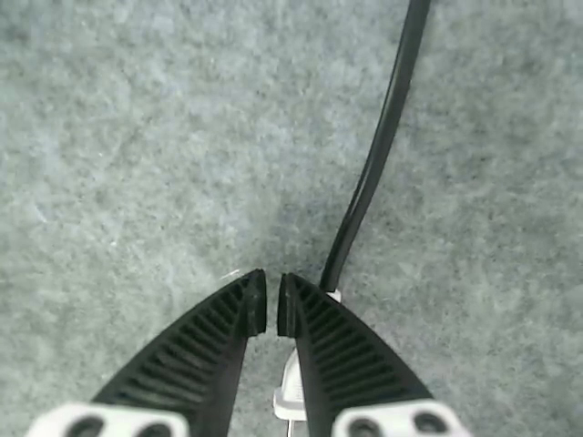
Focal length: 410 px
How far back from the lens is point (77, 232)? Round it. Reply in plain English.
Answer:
The camera is separated from point (77, 232) by 12 centimetres.
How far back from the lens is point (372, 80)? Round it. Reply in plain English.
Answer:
The camera is separated from point (372, 80) by 12 centimetres.
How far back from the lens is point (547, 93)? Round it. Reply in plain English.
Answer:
The camera is separated from point (547, 93) by 12 centimetres.
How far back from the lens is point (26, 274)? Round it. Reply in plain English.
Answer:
The camera is separated from point (26, 274) by 13 centimetres.
